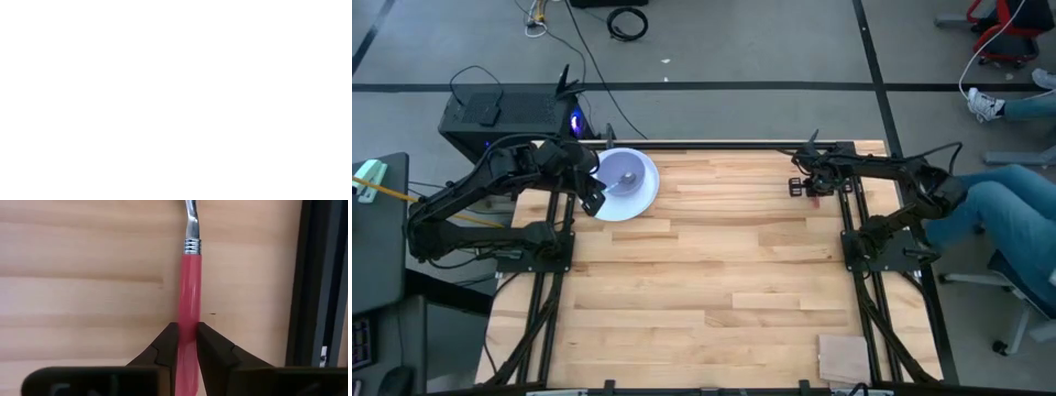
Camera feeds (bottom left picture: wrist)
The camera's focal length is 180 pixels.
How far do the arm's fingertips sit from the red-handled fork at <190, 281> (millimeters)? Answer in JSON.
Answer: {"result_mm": 31}
